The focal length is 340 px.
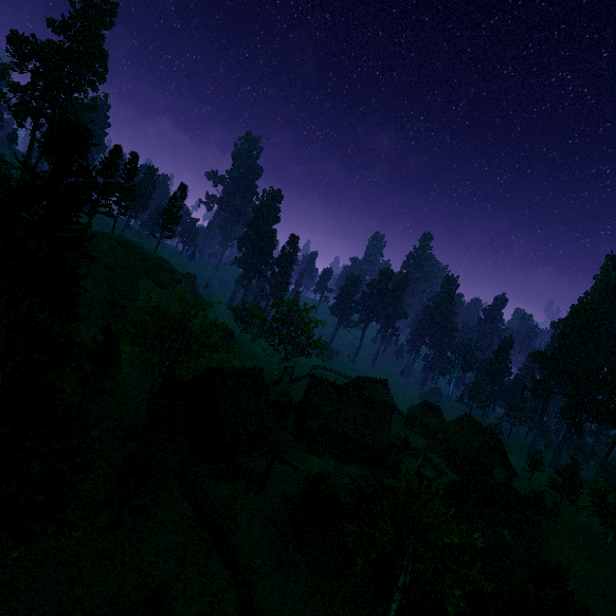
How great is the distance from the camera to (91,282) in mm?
50684

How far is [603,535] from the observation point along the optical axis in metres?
49.3

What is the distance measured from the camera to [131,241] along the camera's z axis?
6749cm

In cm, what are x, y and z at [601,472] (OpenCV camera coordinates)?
(5908, 3314, 6947)

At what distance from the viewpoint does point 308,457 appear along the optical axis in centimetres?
4063

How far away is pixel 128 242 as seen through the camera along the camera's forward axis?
63766 mm

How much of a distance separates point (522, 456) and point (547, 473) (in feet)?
19.1

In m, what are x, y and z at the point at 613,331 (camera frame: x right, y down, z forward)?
(71.32, 5.48, 80.33)

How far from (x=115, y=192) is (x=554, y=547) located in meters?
86.7

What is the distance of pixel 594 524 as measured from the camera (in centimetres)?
5195

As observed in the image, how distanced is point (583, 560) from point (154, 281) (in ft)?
253

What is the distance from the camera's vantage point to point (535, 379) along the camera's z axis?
76.4 meters

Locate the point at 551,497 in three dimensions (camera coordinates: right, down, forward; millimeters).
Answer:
(41487, 32374, 58707)

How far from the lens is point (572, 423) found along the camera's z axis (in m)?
71.3

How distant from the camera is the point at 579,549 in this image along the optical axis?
4340cm

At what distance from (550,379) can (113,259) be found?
308ft

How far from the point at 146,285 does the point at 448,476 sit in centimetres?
6215
